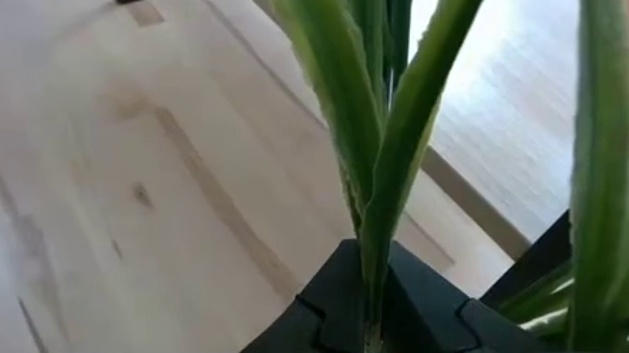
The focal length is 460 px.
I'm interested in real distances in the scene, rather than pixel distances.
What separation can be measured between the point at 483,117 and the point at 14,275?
0.266 meters

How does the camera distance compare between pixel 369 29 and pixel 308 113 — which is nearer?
pixel 369 29

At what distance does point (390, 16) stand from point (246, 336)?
8.45 inches

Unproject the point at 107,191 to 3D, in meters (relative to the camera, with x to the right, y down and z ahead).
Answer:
(-0.135, 0.010, 0.309)

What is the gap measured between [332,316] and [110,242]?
0.834 feet

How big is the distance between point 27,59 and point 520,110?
364mm

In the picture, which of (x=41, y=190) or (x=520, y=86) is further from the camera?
(x=41, y=190)

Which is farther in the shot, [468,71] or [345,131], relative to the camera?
[468,71]

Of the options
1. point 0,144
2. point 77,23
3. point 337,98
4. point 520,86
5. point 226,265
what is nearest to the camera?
point 337,98

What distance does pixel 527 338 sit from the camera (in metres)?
0.061

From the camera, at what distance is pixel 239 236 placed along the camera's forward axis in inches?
11.87

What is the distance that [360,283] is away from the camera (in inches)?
3.22

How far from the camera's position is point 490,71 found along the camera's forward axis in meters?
0.202

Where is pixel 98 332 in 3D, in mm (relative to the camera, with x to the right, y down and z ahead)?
(-118, 85, 256)

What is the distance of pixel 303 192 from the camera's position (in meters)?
0.329

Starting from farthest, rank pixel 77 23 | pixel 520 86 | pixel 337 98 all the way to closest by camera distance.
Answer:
pixel 77 23, pixel 520 86, pixel 337 98

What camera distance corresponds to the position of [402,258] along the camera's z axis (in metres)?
0.092

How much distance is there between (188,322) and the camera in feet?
0.870

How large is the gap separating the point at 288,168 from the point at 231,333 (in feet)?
0.411

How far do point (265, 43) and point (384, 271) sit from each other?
14.30 inches

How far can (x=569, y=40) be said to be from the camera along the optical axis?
0.227 m

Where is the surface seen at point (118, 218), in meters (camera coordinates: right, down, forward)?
(-0.124, 0.027, 0.298)

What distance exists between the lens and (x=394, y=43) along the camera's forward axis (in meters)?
0.099
